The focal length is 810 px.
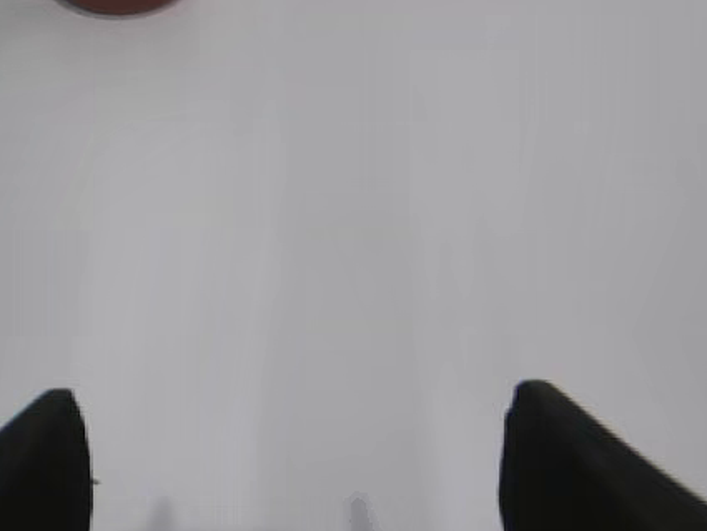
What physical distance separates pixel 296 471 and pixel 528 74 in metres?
0.270

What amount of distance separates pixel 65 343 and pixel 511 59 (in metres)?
0.296

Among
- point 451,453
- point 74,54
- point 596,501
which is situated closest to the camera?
point 596,501

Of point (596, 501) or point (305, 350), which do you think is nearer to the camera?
point (596, 501)

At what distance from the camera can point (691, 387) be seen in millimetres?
368

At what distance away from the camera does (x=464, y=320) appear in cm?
38.0

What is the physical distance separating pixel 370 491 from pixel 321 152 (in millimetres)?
186

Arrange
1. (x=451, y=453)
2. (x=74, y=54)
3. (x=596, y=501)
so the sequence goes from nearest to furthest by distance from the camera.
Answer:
1. (x=596, y=501)
2. (x=451, y=453)
3. (x=74, y=54)

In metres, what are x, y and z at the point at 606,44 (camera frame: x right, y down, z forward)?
(0.148, -0.130, 0.494)

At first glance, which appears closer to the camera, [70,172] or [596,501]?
[596,501]

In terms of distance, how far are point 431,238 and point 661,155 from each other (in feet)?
0.450

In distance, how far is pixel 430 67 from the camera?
0.476 meters

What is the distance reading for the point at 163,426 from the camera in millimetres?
340

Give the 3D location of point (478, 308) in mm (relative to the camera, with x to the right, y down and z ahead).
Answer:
(58, 20, 384)

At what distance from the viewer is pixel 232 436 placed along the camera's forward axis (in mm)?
339

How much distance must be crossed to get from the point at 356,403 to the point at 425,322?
5.3 centimetres

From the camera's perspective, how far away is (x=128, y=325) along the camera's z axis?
1.201 ft

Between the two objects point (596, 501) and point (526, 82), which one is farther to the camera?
point (526, 82)

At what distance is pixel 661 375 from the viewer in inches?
14.57

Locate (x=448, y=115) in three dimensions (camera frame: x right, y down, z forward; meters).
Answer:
(0.052, -0.082, 0.455)

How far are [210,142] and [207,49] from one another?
0.073 metres

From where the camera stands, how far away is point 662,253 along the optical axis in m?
0.408

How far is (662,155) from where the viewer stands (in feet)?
1.460
